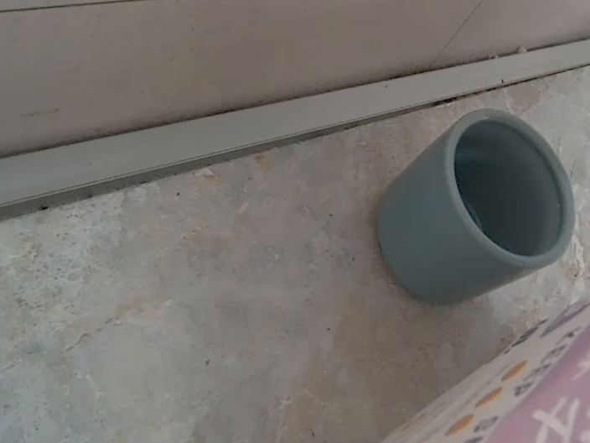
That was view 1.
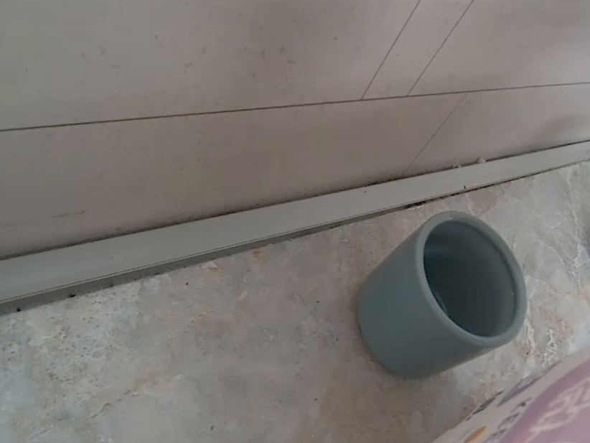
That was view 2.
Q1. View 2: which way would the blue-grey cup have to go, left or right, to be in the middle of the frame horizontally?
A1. Left.

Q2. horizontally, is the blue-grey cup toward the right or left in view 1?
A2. Right.

